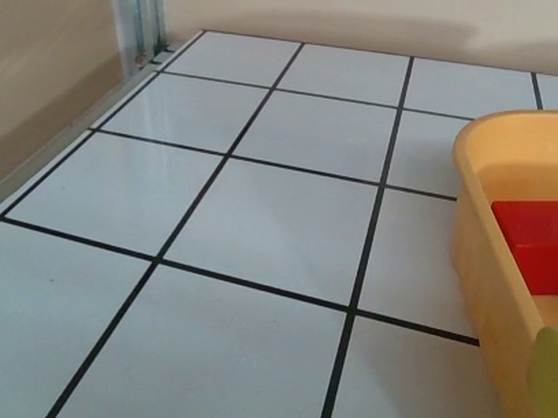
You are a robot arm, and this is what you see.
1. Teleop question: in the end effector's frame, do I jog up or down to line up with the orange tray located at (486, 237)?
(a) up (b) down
(b) down
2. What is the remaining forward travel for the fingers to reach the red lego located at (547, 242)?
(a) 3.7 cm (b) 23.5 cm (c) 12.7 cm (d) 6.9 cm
(c) 12.7 cm
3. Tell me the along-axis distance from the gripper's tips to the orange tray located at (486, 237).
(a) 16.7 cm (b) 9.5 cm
(b) 9.5 cm
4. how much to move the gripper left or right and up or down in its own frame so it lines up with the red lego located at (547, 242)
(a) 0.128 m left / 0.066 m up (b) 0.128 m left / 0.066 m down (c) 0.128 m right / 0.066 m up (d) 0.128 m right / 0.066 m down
(d) 0.128 m right / 0.066 m down
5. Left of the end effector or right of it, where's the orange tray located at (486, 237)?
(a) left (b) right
(b) right
